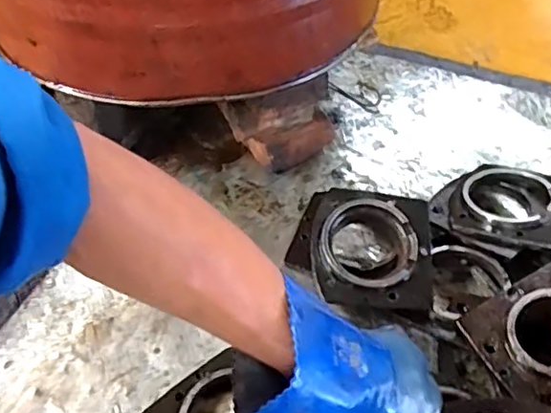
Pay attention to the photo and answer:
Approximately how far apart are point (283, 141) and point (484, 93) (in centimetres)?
38.6

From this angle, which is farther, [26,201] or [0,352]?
[0,352]

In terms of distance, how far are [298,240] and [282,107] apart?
6.95 inches

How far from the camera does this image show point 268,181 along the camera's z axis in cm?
84.0

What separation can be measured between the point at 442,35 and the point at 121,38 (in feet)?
2.422

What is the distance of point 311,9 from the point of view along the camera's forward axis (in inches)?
25.29

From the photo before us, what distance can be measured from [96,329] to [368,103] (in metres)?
0.536

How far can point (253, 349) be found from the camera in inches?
15.50

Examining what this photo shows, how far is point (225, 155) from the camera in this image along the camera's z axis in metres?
0.865

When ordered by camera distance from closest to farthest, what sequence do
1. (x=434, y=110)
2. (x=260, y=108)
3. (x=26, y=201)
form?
(x=26, y=201), (x=260, y=108), (x=434, y=110)

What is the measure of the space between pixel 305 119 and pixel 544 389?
0.441 metres

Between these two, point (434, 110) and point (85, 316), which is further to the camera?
point (434, 110)

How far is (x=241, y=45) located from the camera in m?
0.629

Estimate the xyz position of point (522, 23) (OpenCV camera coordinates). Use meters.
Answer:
(0.493, -0.367, 1.165)

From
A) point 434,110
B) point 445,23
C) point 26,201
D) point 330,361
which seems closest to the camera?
point 26,201

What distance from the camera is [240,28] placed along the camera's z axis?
0.614 meters

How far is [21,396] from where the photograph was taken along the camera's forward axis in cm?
63.9

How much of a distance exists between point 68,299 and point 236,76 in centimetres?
33.7

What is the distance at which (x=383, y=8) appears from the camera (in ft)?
3.827

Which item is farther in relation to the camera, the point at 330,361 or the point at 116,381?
the point at 116,381

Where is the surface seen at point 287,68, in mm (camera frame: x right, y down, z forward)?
(13, -161, 674)

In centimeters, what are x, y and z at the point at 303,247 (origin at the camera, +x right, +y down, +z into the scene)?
(3.6, 5.2, 76.3)

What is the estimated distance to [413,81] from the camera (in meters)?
0.979
